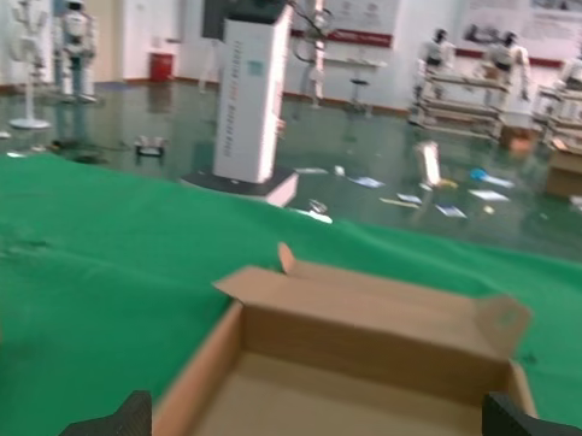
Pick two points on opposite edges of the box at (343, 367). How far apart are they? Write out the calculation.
Actual span ~ 26.5 cm
Edge pixels: (186, 367), (519, 367)
Span in the image = 519 - 186 = 333 px
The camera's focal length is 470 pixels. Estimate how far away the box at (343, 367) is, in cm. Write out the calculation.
Depth = focal length * actual span / span in the image = 470 * 26.5 / 333 = 37.4 cm
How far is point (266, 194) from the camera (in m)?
2.420
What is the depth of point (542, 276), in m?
0.683
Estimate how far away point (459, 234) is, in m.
2.999
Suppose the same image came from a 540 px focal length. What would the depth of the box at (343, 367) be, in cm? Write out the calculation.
Depth = focal length * actual span / span in the image = 540 * 26.5 / 333 = 43.0 cm
